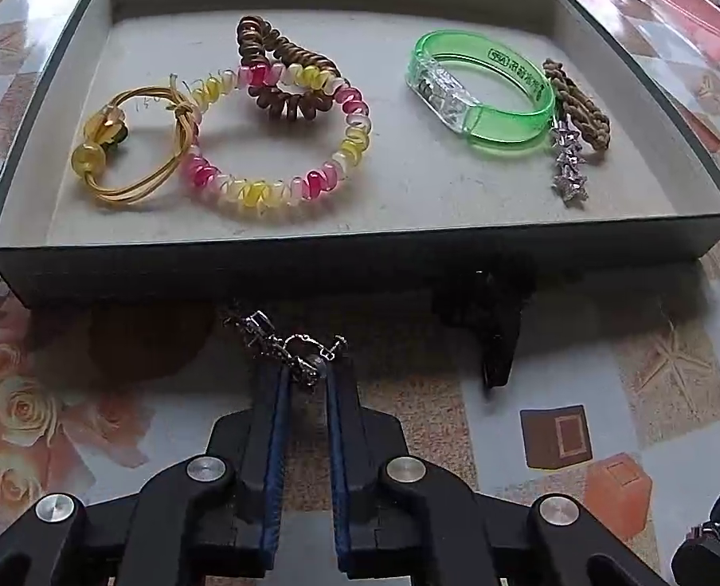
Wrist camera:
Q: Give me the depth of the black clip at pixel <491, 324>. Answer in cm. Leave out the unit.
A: 14.5
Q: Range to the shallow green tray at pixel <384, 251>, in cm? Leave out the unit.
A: 13.4
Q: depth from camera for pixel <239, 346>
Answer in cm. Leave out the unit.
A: 14.3
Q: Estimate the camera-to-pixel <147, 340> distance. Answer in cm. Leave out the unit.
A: 13.7
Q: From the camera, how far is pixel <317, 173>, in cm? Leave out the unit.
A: 16.4
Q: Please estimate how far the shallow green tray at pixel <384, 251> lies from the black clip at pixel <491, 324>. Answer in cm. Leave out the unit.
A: 4.1
